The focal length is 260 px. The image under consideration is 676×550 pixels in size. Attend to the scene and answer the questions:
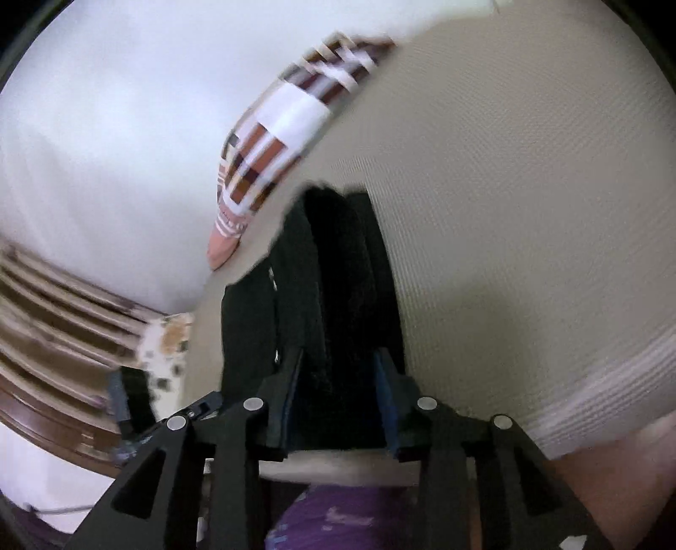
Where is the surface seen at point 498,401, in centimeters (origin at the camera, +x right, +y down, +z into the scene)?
(6.9, 4.9, 8.8)

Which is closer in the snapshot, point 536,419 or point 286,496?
point 536,419

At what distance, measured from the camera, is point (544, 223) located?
0.094m

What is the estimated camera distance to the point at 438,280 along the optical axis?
13.9cm

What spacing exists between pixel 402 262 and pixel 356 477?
0.465ft

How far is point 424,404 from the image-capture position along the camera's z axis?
77 millimetres

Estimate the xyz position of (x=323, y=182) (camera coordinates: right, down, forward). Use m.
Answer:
(-0.017, -0.135, 0.316)

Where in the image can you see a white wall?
[106, 148]

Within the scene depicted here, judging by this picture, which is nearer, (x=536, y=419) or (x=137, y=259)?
(x=536, y=419)

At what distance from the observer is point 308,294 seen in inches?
5.88

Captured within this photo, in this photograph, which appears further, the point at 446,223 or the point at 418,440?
the point at 446,223

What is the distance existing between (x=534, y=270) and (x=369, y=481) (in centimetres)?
14.7

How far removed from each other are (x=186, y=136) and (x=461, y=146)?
71.9 cm

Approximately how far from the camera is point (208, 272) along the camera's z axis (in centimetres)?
100.6

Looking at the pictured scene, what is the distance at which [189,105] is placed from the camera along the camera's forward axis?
477 millimetres

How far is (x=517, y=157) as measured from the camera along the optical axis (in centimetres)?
11.3

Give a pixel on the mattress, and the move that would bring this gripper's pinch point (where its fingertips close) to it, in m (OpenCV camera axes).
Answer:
(528, 212), offset (0.097, -0.075, -0.026)

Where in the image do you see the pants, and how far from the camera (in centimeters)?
(338, 275), 15.7 centimeters

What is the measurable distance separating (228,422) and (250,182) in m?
0.506

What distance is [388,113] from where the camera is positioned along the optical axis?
0.828ft
